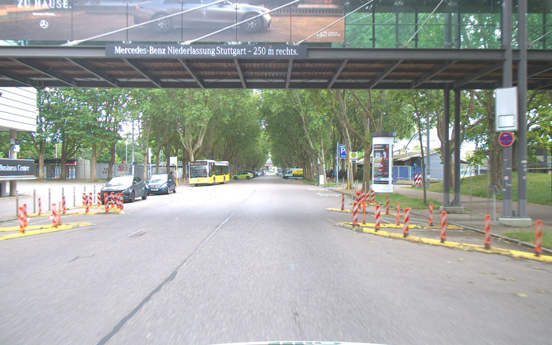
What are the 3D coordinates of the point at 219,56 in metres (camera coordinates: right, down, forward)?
(-1.81, -3.22, 13.87)

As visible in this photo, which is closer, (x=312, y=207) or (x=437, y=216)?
(x=437, y=216)

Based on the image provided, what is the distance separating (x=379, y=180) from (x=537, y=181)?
11563mm

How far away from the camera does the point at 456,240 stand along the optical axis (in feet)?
37.0

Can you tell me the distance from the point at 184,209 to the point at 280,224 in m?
7.25

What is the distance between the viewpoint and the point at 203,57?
1383cm

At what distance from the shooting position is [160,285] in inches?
251

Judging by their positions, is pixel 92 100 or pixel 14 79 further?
pixel 92 100

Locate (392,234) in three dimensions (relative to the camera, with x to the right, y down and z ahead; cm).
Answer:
(285, 155, 1175)

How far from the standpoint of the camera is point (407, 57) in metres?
14.1

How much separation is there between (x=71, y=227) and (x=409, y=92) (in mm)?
14944

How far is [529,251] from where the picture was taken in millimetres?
9926

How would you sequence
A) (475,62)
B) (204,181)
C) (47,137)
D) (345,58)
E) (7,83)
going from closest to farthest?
(345,58) < (475,62) < (7,83) < (204,181) < (47,137)

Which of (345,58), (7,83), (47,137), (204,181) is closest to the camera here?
(345,58)

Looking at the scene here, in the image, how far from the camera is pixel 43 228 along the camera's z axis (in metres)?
13.7

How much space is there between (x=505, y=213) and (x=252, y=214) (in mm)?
9823

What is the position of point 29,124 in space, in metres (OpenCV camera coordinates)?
(-16.77, -2.87, 31.02)

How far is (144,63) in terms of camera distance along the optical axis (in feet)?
51.5

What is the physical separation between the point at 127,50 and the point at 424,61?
9.42 m

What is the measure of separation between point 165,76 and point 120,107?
4664cm

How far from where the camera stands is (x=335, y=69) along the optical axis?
16491 millimetres

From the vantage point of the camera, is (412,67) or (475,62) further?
(412,67)

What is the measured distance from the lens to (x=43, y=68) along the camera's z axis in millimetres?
15948
